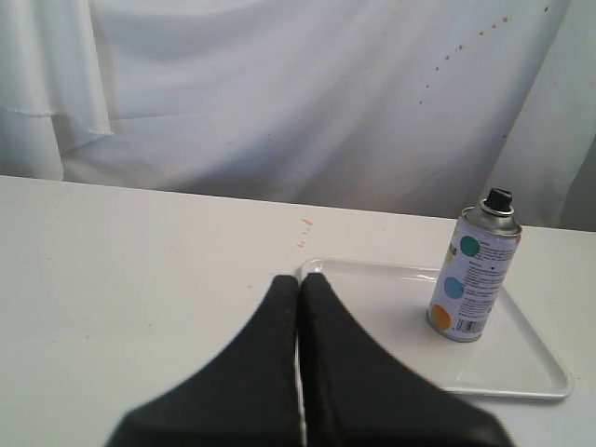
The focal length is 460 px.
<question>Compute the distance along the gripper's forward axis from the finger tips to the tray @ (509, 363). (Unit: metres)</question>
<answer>0.295 metres</answer>
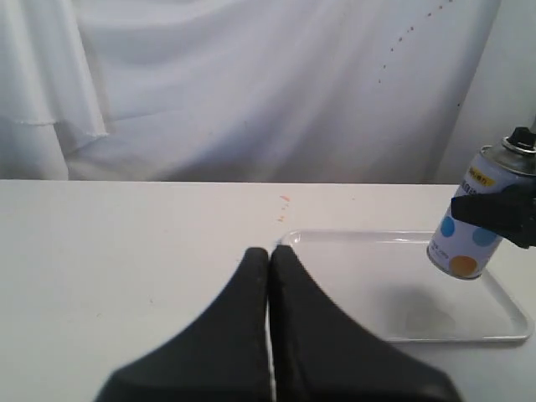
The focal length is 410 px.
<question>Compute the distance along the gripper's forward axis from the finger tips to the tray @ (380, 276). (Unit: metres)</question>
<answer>0.358 metres</answer>
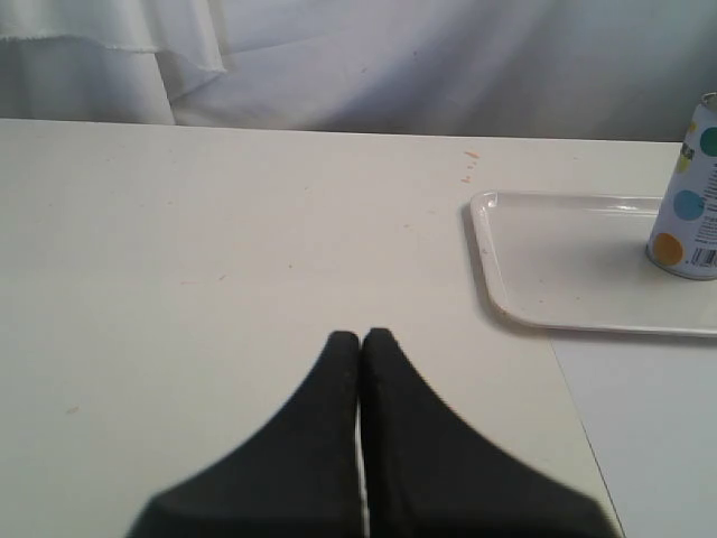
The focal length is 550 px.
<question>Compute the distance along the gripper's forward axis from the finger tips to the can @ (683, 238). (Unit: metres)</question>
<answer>0.318 metres</answer>
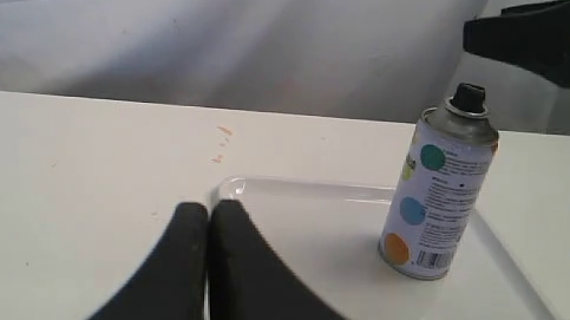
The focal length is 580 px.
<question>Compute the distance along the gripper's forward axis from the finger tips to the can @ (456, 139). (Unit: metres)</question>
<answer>0.318 metres</answer>
